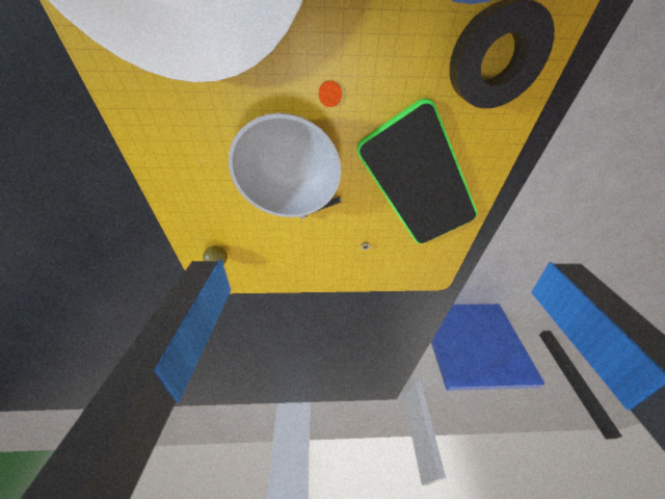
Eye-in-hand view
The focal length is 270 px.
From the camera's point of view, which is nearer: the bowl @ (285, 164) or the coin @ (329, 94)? The coin.
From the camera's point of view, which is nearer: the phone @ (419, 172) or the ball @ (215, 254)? The phone.
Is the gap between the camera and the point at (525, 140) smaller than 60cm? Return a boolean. True
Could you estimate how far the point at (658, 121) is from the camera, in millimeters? 856mm.
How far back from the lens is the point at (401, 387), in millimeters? 711mm.
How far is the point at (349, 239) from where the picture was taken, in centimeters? 33.5cm.
